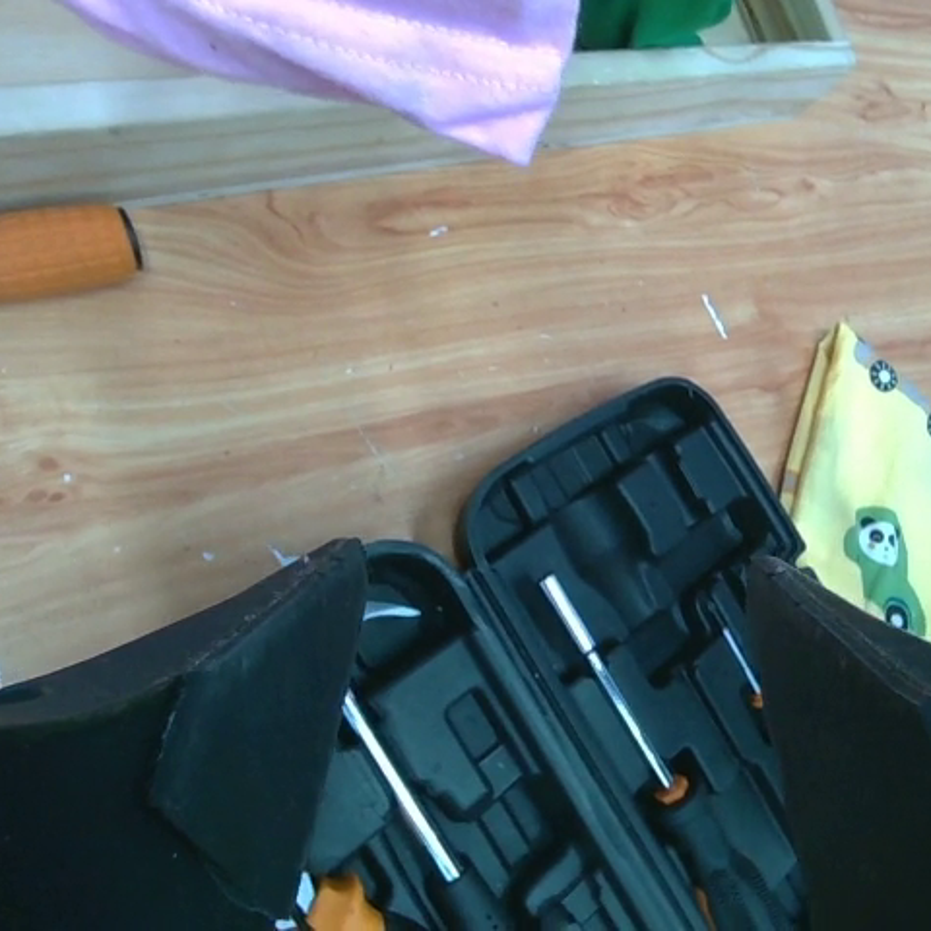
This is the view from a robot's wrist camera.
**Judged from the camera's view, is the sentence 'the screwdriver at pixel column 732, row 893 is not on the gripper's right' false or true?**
false

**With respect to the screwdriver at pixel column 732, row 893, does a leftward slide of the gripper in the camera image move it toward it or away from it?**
away from it

